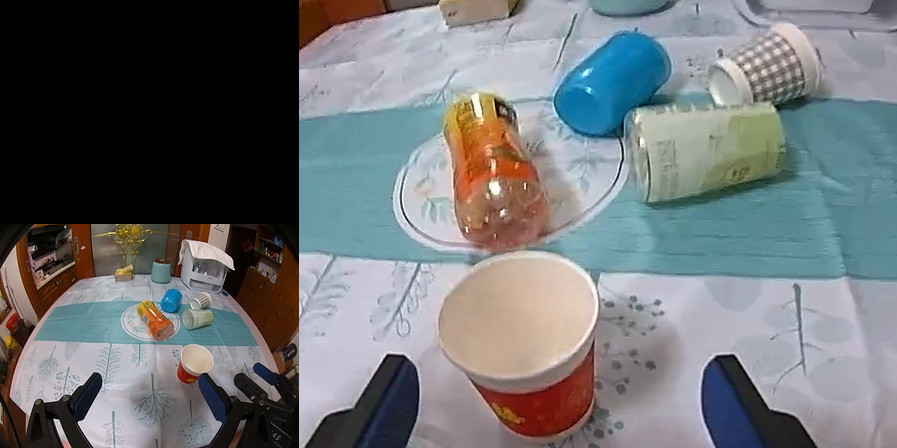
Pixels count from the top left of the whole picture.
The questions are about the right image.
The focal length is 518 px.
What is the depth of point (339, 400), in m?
0.285
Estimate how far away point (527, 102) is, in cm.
51.0
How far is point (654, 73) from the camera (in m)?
0.440
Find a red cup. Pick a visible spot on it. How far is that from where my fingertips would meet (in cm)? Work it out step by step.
Where the fingertips would meet: at (564, 369), depth ~ 12.9 cm
Red cup: at (529, 359), depth ~ 20.1 cm
Forward = object depth - fingertip depth = 20.1 - 12.9 = 7.2 cm
Right of the fingertips ~ -1.3 cm
Down from the fingertips ~ 1.6 cm
Total distance = sqrt(forward**2 + right**2 + down**2) = sqrt(7.2**2 + (-1.3)**2 + 1.6**2) = 7.5 cm
